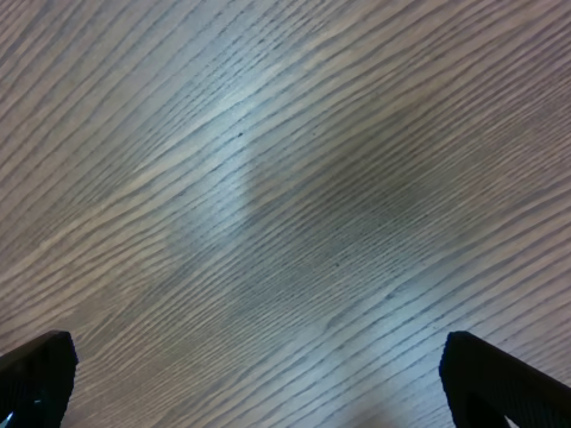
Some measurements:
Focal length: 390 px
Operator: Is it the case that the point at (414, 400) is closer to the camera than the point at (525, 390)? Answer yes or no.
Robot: No.
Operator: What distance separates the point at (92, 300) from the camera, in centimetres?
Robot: About 27.8 cm.
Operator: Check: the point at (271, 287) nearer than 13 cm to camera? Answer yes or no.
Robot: No.
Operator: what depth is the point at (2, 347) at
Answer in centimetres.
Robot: About 28.9 cm.
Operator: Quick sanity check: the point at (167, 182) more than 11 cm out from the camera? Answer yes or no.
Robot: Yes.
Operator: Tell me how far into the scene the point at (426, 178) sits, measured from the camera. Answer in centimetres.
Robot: About 25.4 cm.
